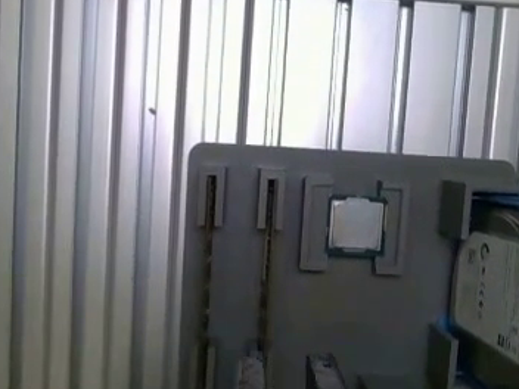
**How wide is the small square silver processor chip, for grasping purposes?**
roughly 1.3 inches

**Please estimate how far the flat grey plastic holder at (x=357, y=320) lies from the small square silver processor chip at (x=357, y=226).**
roughly 2.5 inches

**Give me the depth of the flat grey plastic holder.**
roughly 14.7 inches

